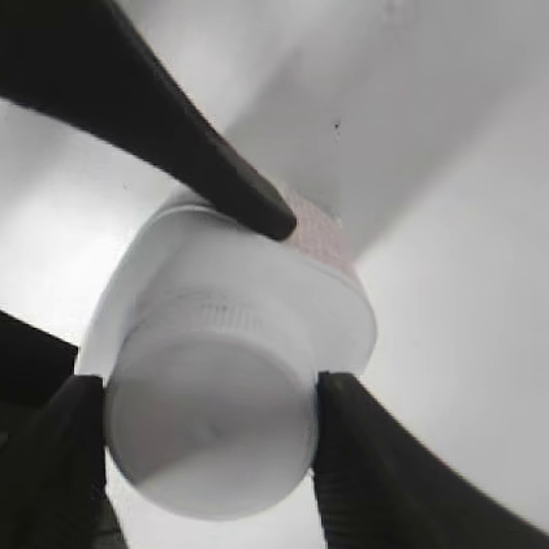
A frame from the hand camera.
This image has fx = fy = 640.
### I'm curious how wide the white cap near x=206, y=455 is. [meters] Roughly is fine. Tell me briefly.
The white cap near x=206, y=455 is roughly 0.04 m across.

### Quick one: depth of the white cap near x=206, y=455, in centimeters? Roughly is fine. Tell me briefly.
The z-distance from the camera to the white cap near x=206, y=455 is 11 cm.

